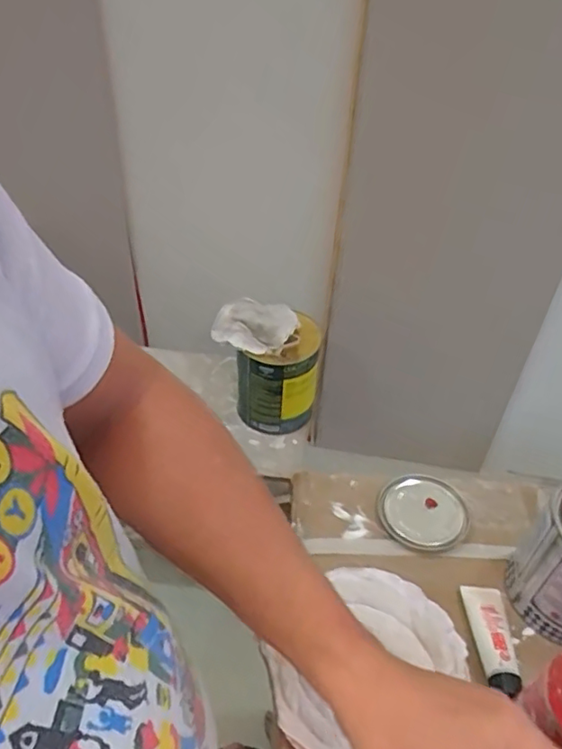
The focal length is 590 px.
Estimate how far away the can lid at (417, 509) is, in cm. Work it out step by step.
Endpoints: (377, 514), (468, 514)
True size ≈ 9.9 cm
Apparent size = 468 - 377 = 91 px
Distance = focal length · true size / apparent size = 590 · 9.9 / 91 = 64.2 cm
